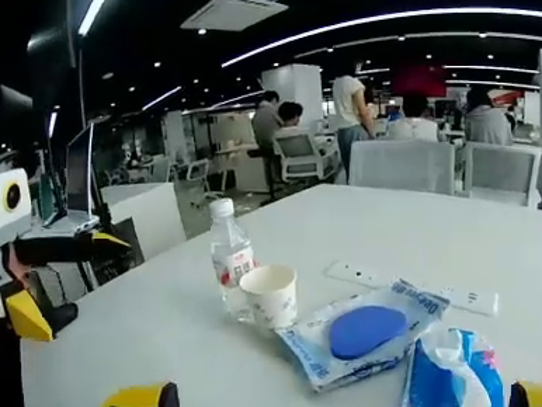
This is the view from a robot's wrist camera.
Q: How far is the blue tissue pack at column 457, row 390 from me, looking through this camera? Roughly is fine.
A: 7 inches
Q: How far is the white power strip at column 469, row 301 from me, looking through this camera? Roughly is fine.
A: 14 inches
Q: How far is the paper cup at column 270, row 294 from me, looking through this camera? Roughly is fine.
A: 14 inches
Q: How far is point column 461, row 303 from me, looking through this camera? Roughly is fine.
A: 14 inches
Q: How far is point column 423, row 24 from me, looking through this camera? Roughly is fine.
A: 149 inches
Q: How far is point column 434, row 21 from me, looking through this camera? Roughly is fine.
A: 141 inches
